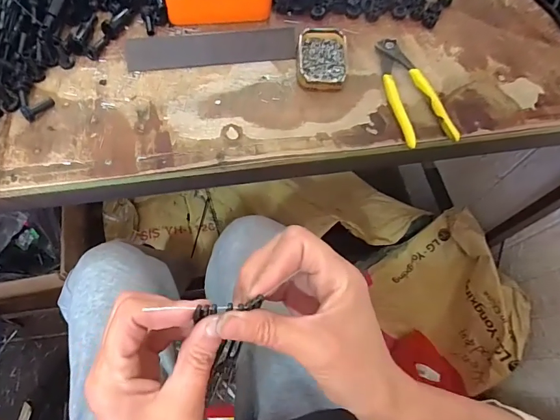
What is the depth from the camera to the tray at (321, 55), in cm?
49.3
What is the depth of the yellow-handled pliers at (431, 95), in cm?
46.8
